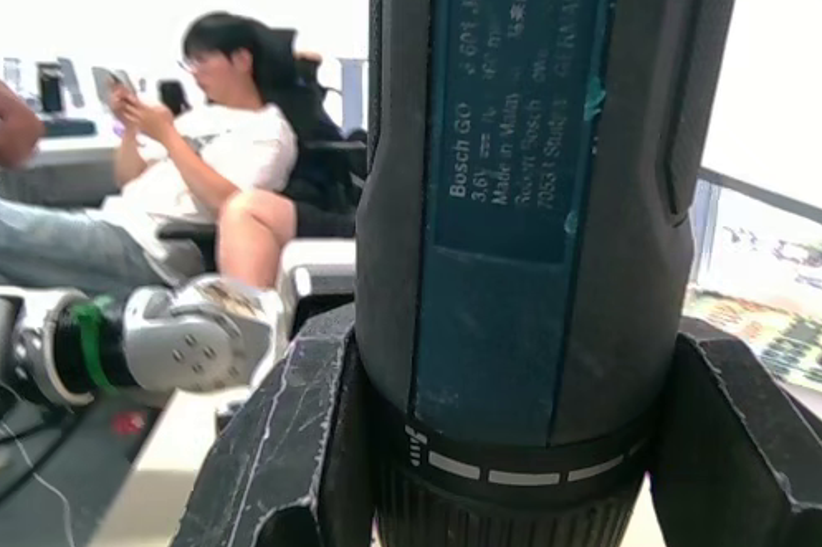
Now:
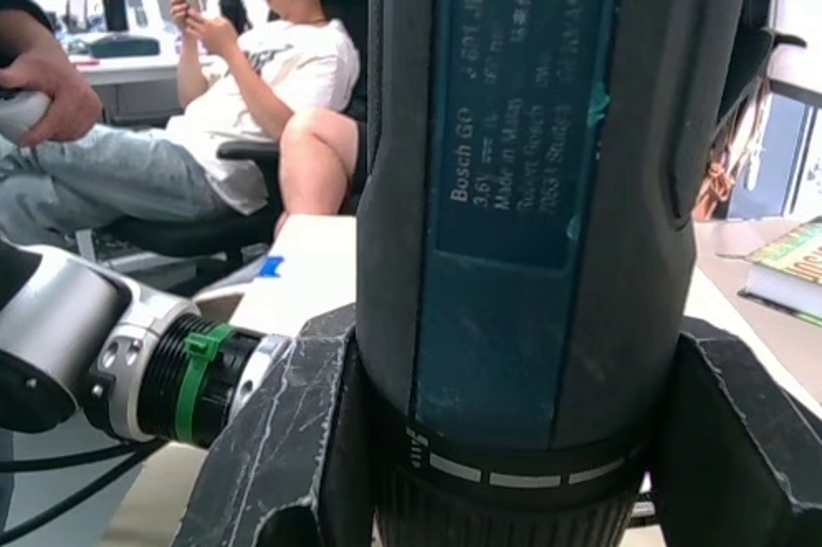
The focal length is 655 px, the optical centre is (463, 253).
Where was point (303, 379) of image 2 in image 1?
on the gripper
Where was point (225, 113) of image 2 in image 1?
[164, 194]
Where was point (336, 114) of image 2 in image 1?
[274, 195]
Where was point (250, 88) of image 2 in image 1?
[190, 169]
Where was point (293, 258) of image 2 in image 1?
hidden
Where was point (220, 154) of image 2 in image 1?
[159, 234]
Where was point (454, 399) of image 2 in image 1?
on the gripper
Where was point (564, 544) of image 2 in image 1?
on the gripper
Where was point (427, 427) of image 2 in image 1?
on the gripper
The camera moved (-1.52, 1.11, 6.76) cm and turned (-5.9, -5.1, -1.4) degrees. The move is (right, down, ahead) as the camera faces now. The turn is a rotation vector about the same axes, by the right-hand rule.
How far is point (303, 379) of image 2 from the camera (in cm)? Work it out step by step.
Match in image 1: it moves with the camera, so can't triangulate
Depth ≈ 7.0 cm
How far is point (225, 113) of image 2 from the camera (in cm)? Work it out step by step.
Match in image 1: (164, 194)
Lens distortion: small
Without the rotation = (164, 194) rotated by (5.9, 5.1, 1.4) degrees = (230, 122)
Disparity in y = 122 - 113 = 9 px, too small to triangulate
Depth ≈ 155.9 cm
